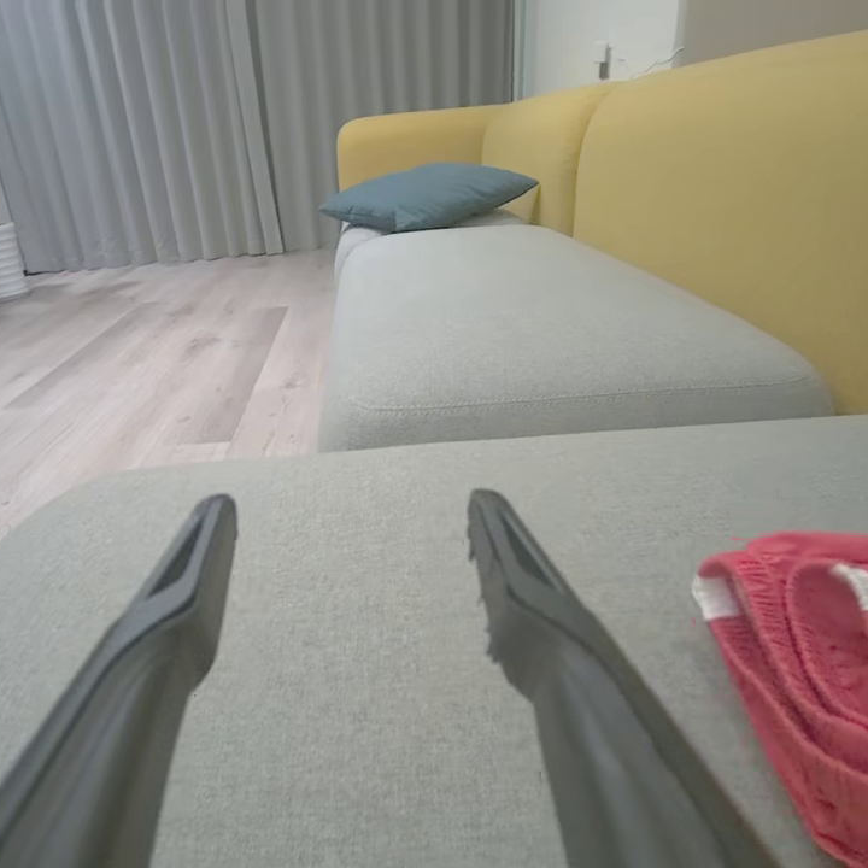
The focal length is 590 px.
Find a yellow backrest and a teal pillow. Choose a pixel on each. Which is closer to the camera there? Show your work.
Yellow backrest: pixel (860, 179), depth ≈ 61.1 cm
Teal pillow: pixel (426, 197), depth ≈ 161.3 cm
Compare the depths: 61.1 < 161.3
Closer to the camera: yellow backrest
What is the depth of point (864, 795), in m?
0.163
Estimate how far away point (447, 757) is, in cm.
22.7
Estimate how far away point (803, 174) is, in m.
0.695
